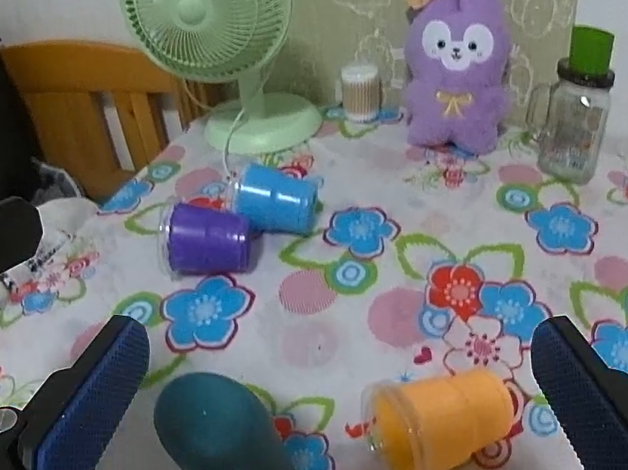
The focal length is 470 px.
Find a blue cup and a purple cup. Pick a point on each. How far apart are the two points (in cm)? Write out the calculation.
Blue cup: at (277, 197), depth ≈ 44.7 cm
Purple cup: at (207, 236), depth ≈ 40.4 cm
Gap across the image ≈ 6.7 cm
Depth gap = 44.7 - 40.4 = 4.3 cm
Distance = √(gap across the image² + depth gap²) = √(6.7² + 4.3²) = 8.0 cm
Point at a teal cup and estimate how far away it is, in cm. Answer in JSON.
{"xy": [226, 442], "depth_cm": 18.8}
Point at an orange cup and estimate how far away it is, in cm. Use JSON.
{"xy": [441, 423], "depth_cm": 23.4}
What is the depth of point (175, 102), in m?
0.771
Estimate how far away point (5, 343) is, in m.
0.349
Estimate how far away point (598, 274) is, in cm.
40.0
